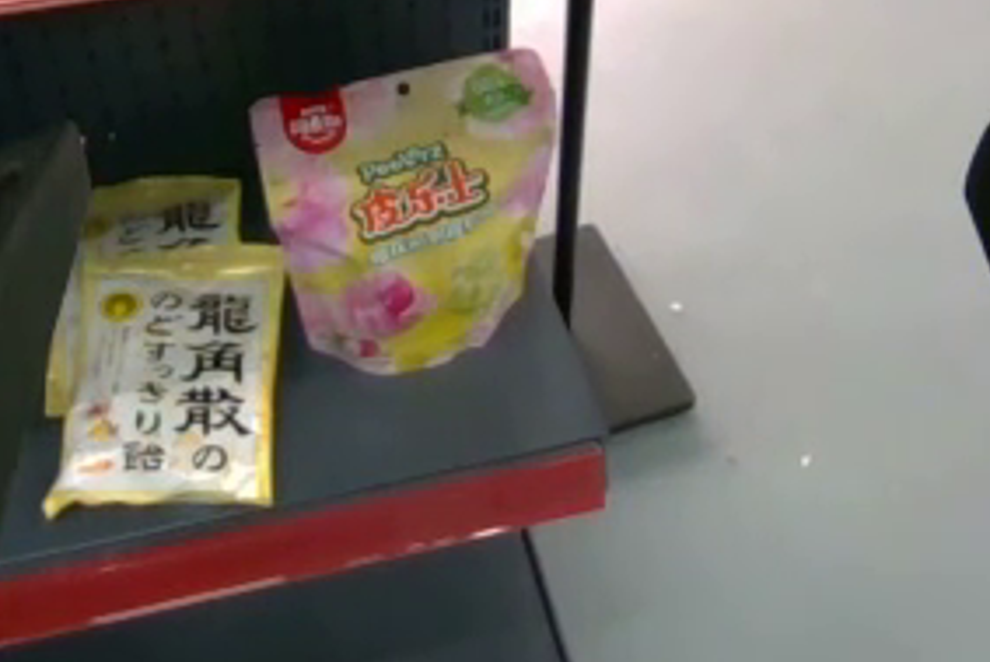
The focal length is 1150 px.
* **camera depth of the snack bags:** 0.713 meters.
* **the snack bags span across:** 0.122 meters.
